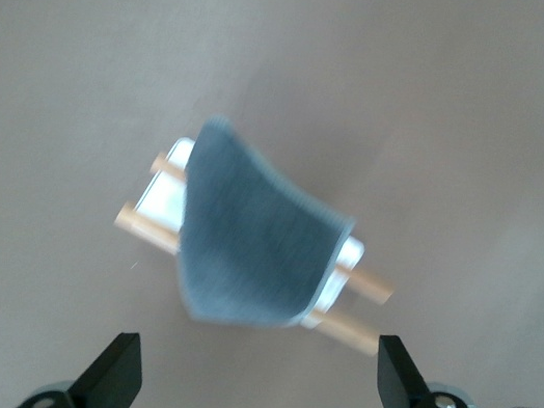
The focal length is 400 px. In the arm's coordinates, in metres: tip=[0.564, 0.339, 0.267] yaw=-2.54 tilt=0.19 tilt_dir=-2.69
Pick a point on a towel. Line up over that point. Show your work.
Towel: at (253, 248)
Spot straight below the gripper: (240, 255)
Gap right in the image ≈ 0.010 m
Gap up in the image ≈ 0.004 m
Image right, in the arm's axes = (cos(yaw), sin(yaw)) = (cos(-2.54), sin(-2.54)) = (-0.824, -0.566)
Image up, in the arm's axes = (-sin(yaw), cos(yaw)) = (0.566, -0.824)
Move = gap right × image right + gap up × image up = 0.010 × (-0.824, -0.566) + 0.004 × (0.566, -0.824) = (-0.006, -0.009) m
Target = tip + move = (0.564, 0.339) + (-0.006, -0.009) = (0.558, 0.330) m
Distance to move = √((-0.006)² + (-0.009)²) = 0.011 m
Lined up already (within 0.02 m)? 0.011 < 0.02, so yes
